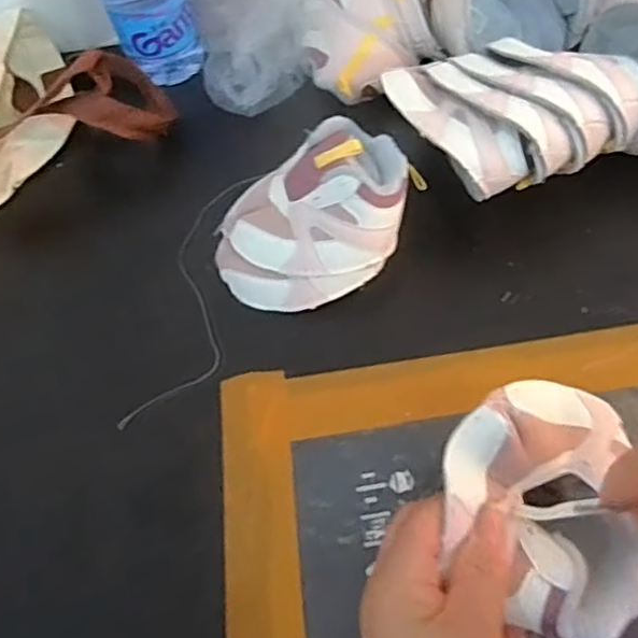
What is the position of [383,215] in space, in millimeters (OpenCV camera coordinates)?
(45, -72, 460)

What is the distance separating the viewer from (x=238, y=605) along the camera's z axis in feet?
1.347

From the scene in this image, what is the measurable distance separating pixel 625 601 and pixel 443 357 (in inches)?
6.82

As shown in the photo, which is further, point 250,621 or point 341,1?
point 341,1

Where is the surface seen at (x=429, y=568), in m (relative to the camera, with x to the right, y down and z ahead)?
(0.054, 0.116, 0.344)

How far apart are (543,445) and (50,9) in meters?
0.584

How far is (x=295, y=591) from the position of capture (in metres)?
0.409

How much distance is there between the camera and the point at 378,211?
45.7cm

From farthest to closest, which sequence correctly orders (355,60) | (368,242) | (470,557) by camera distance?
(355,60), (368,242), (470,557)

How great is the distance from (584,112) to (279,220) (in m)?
0.223

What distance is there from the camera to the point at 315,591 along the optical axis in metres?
0.406

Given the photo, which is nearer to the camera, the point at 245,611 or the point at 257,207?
the point at 245,611

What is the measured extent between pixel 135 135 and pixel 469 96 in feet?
0.897

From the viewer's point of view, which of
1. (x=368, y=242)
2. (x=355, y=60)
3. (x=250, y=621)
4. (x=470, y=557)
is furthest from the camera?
(x=355, y=60)

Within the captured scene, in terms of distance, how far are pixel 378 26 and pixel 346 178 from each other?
17.9 cm

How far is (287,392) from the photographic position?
46.3cm

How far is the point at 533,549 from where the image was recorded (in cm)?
35.5

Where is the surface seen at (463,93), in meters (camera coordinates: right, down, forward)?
(0.101, -0.158, 0.456)

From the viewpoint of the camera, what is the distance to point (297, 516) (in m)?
0.425

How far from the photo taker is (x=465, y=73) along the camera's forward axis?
469mm

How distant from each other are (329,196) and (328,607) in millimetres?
242

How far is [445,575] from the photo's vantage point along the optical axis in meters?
0.345

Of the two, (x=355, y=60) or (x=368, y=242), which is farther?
(x=355, y=60)
